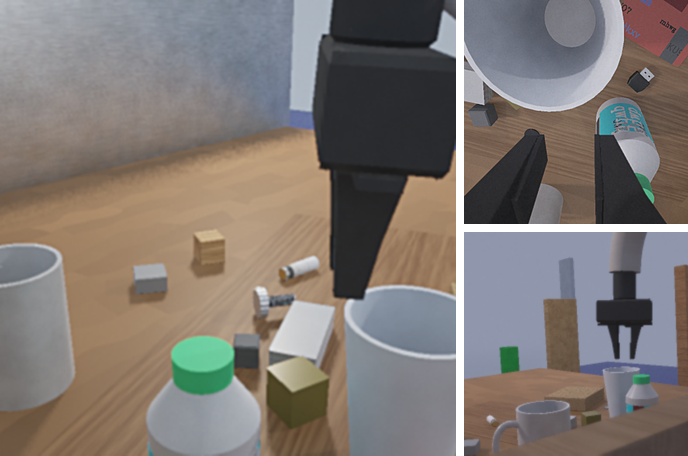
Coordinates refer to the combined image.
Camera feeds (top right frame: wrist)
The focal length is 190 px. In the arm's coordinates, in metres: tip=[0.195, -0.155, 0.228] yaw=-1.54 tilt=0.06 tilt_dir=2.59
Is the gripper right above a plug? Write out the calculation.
Plug: pixel (640, 80)
Where the gripper would land: (587, 63)
Offset right in the picture ≈ 0.059 m
Offset up in the picture ≈ -0.016 m
Picture right, in the arm's axes = (cos(yaw), sin(yaw)) = (cos(-1.54), sin(-1.54)) = (0.031, -1.000)
Picture up, in the arm's axes = (-sin(yaw), cos(yaw)) = (1.000, 0.031)
Move = offset right × picture right + offset up × picture up = 0.059 × (0.031, -1.000) + (-0.016) × (1.000, 0.031) = (-0.014, -0.059) m
New position = tip + move = (0.195, -0.155) + (-0.014, -0.059) = (0.181, -0.214) m
Length of the move = √((-0.014)² + (-0.059)²) = 0.061 m
Lined up (within 0.02 m)? 0.061 ≥ 0.02, so no
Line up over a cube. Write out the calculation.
Cube: pixel (483, 114)
Where the gripper would land: (587, 63)
Offset right in the picture ≈ -0.120 m
Offset up in the picture ≈ -0.054 m
Picture right, in the arm's axes = (cos(yaw), sin(yaw)) = (cos(-1.54), sin(-1.54)) = (0.031, -1.000)
Picture up, in the arm's axes = (-sin(yaw), cos(yaw)) = (1.000, 0.031)
Move = offset right × picture right + offset up × picture up = -0.120 × (0.031, -1.000) + (-0.054) × (1.000, 0.031) = (-0.058, 0.118) m
New position = tip + move = (0.195, -0.155) + (-0.058, 0.118) = (0.137, -0.037) m
Length of the move = √((-0.058)² + 0.118²) = 0.131 m
Already lined up (within 0.02 m)? 0.131 ≥ 0.02, so no
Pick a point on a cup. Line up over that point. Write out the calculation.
Cup: pixel (542, 48)
Where the gripper would land: (587, 63)
Offset right in the picture ≈ -0.036 m
Offset up in the picture ≈ 0.023 m
Picture right, in the arm's axes = (cos(yaw), sin(yaw)) = (cos(-1.54), sin(-1.54)) = (0.031, -1.000)
Picture up, in the arm's axes = (-sin(yaw), cos(yaw)) = (1.000, 0.031)
Move = offset right × picture right + offset up × picture up = -0.036 × (0.031, -1.000) + 0.023 × (1.000, 0.031) = (0.022, 0.037) m
New position = tip + move = (0.195, -0.155) + (0.022, 0.037) = (0.217, -0.118) m
Length of the move = √(0.022² + 0.037²) = 0.043 m
Already lined up (within 0.02 m)? 0.043 ≥ 0.02, so no
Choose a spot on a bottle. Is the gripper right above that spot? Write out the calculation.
Bottle: pixel (631, 137)
Where the gripper would land: (587, 63)
Offset right in the picture ≈ 0.040 m
Offset up in the picture ≈ -0.040 m
Picture right, in the arm's axes = (cos(yaw), sin(yaw)) = (cos(-1.54), sin(-1.54)) = (0.031, -1.000)
Picture up, in the arm's axes = (-sin(yaw), cos(yaw)) = (1.000, 0.031)
Move = offset right × picture right + offset up × picture up = 0.040 × (0.031, -1.000) + (-0.040) × (1.000, 0.031) = (-0.039, -0.041) m
New position = tip + move = (0.195, -0.155) + (-0.039, -0.041) = (0.156, -0.196) m
Length of the move = √((-0.039)² + (-0.041)²) = 0.057 m
Lined up (within 0.02 m)? 0.057 ≥ 0.02, so no
